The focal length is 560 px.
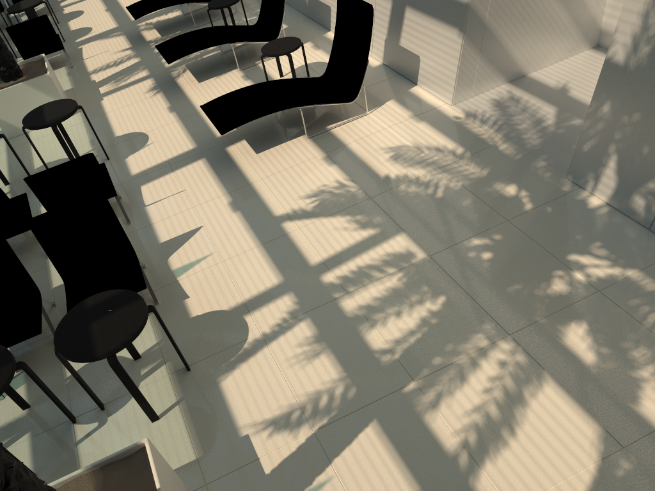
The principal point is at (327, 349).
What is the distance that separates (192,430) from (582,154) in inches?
165

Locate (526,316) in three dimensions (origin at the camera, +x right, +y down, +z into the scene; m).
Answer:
(1.53, -0.25, 4.28)

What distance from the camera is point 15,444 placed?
4.37 meters

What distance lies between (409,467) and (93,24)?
39.6 ft

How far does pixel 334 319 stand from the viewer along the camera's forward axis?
15.2 ft

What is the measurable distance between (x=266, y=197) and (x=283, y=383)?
8.57ft

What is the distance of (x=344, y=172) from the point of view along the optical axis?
6083 mm

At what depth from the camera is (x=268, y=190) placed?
6.13 meters

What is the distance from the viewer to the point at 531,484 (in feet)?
11.2

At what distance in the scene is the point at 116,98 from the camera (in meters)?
8.65

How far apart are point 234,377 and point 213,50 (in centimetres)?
716

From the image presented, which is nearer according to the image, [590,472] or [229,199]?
[590,472]

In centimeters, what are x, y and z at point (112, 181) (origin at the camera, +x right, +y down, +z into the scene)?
(-267, -208, 691)

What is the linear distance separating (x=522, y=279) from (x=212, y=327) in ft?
8.65

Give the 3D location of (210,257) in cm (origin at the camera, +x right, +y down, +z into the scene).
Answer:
(-115, -90, 551)

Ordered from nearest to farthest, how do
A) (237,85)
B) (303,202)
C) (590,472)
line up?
1. (590,472)
2. (303,202)
3. (237,85)

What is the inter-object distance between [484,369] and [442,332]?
0.48m

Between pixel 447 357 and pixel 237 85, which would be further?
pixel 237 85

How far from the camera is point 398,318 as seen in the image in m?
4.52

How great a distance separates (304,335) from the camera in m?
4.58

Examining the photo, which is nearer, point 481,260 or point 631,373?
point 631,373

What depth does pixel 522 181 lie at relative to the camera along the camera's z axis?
5.41 m

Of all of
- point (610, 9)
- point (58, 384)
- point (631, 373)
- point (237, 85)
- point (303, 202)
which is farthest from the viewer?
point (237, 85)
